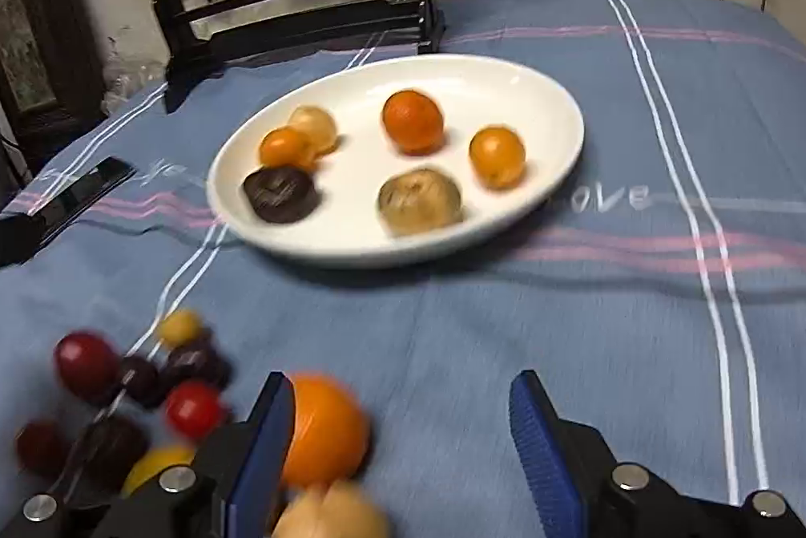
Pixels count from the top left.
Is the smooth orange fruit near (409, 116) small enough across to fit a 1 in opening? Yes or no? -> no
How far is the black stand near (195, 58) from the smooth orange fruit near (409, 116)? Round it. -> 17 in
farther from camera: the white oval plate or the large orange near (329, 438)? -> the white oval plate
